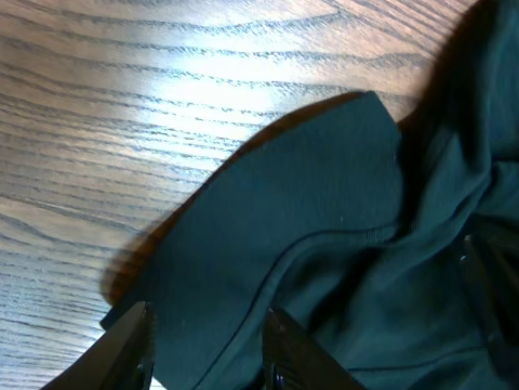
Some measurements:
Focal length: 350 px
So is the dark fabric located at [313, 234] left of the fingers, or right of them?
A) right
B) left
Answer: A
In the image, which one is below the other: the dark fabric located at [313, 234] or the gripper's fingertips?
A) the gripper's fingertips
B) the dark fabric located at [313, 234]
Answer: A
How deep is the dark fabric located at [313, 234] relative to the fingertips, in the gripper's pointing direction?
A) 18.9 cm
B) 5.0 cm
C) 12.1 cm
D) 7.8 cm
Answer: D
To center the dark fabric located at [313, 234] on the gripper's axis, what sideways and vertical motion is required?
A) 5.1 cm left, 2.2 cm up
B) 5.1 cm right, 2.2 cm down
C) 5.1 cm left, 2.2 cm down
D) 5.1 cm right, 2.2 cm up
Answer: B
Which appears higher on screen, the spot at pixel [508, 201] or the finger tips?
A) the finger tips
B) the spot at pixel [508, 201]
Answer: B
